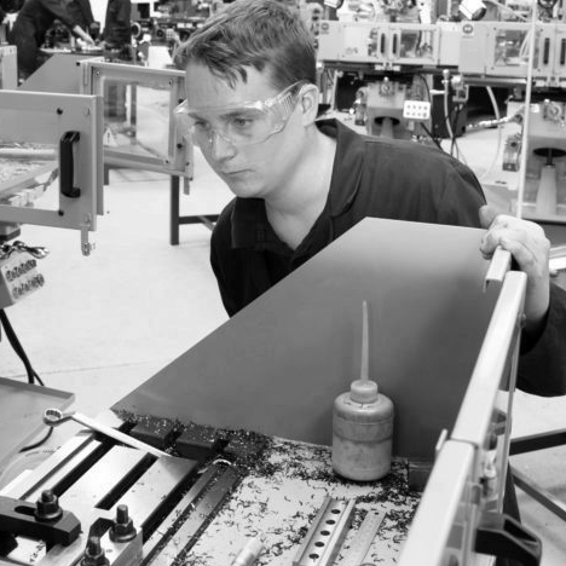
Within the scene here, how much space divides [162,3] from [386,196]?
23.8ft

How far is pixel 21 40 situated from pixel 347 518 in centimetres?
607

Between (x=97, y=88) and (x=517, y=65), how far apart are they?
2.95 metres

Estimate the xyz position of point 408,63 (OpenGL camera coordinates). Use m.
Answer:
(0.72, 1.26, -5.36)

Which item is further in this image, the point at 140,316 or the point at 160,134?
the point at 160,134

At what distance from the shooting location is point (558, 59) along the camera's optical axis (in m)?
4.53

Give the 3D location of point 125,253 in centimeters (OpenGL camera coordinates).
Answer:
(-77, 14, -457)

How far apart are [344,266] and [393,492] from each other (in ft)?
0.93

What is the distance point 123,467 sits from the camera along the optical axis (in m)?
1.19

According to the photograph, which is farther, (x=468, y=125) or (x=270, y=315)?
(x=468, y=125)

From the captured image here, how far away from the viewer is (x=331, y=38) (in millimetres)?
5346

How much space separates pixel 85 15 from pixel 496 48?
3.47m

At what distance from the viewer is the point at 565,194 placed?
509cm

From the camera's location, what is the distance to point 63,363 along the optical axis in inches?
132

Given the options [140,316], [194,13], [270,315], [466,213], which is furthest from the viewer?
[194,13]

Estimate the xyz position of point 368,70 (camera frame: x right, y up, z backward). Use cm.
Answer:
(49, 123, -541)

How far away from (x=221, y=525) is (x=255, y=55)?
688 millimetres

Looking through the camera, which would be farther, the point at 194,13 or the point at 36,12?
the point at 194,13

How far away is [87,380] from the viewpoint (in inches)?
127

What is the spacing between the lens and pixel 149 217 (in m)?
5.24

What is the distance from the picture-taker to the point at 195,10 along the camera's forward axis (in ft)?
26.5

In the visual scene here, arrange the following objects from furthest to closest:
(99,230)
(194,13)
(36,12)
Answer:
(194,13) → (36,12) → (99,230)

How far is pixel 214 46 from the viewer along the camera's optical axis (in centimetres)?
139
